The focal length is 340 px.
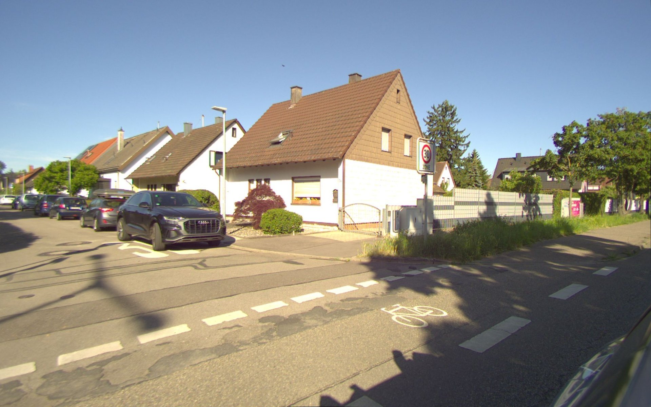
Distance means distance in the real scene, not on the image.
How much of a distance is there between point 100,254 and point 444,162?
2286 inches

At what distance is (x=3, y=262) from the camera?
7993 millimetres

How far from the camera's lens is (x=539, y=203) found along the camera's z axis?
23.5 metres

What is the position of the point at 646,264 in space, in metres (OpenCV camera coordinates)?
(8.14, 1.56, 8.43)

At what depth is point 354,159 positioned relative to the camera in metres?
14.8

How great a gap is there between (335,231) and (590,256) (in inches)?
324

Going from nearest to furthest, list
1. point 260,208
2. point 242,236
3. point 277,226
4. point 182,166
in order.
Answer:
point 242,236, point 277,226, point 260,208, point 182,166

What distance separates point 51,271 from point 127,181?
33432mm

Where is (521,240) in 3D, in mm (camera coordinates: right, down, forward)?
(6627, 1315, 11130)

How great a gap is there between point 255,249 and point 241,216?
228 inches

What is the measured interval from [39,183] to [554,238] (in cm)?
4716

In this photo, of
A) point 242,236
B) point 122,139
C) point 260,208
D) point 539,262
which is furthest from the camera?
point 122,139

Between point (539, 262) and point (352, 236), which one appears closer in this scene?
point (539, 262)

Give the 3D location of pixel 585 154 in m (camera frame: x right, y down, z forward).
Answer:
(14.29, -2.36, 18.21)

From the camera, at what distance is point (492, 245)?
32.6 feet

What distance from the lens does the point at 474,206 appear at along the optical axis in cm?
1709

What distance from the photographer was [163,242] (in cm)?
932

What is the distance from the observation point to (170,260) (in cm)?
789

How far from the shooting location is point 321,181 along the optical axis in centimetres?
1613

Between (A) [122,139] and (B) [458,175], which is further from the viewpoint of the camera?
(B) [458,175]

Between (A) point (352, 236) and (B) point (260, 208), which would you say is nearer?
(A) point (352, 236)

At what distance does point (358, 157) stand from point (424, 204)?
11.5 feet

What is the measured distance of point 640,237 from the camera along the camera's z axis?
552 inches
